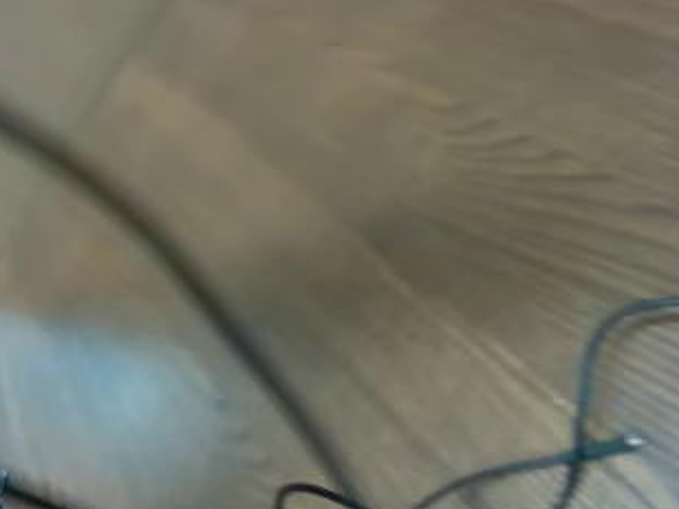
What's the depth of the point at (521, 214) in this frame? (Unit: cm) Somewhere near 45 cm.
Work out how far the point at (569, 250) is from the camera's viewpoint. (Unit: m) Close to 0.42 m.
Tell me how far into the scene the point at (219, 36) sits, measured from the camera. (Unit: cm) The camera is 75 cm from the point at (219, 36).
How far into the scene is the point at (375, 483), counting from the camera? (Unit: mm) 440 mm.
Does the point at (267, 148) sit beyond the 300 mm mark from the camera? yes
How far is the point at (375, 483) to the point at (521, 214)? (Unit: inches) Around 8 in.
